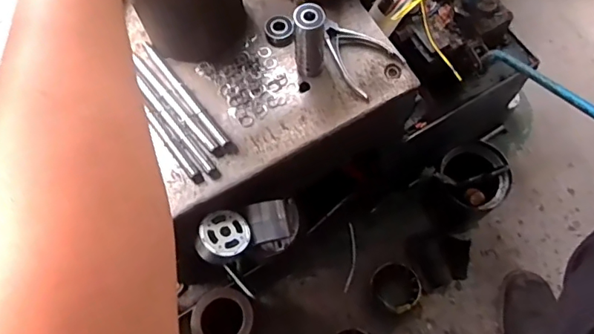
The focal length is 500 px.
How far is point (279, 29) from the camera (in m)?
0.58
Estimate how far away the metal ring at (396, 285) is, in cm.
86.8
